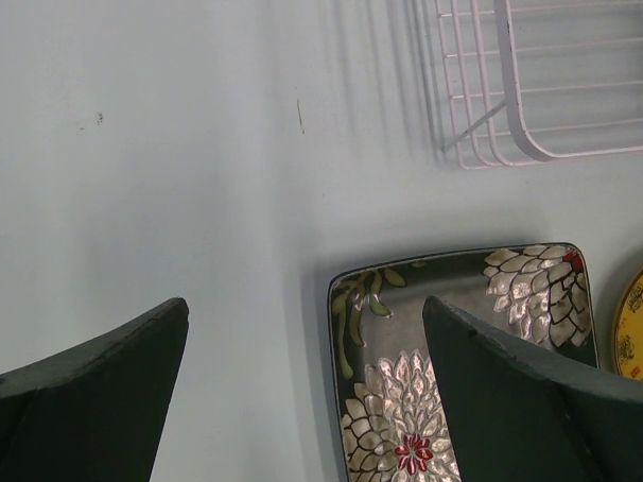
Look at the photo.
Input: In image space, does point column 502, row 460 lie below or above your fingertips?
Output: In the 2D image, point column 502, row 460 is below the fingertips.
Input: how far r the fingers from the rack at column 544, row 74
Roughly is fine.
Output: Around 0.31 metres to the rack at column 544, row 74.
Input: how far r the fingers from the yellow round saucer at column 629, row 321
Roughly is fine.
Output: Around 0.32 metres to the yellow round saucer at column 629, row 321.
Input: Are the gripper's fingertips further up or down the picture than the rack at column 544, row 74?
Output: The gripper's fingertips are further down in the picture.
